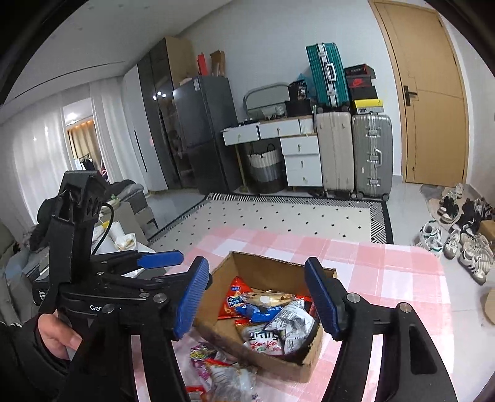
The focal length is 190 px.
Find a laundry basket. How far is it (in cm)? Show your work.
Pixel: (265, 165)
Opposite edges: (264, 152), (271, 192)
Size in pixels = sqrt((271 - 264)**2 + (192 - 152)**2) = 41 px
Actual size ~ 50.0 cm
Depth = focal length * actual size / size in pixels = 190 * 50.0 / 41 = 231.7 cm
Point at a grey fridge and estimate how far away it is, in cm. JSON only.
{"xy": [205, 108], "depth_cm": 213.7}
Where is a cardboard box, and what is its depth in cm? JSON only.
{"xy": [262, 272], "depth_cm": 35.1}
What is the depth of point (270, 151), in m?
2.119
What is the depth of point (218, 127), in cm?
231.8
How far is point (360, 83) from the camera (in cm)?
135.9
